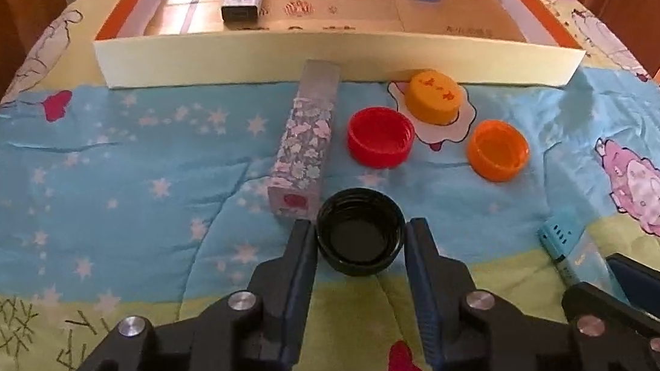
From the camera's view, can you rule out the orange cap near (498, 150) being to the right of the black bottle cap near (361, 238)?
no
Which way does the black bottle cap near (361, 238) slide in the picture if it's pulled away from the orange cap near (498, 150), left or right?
left
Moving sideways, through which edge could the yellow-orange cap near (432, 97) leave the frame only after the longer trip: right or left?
left
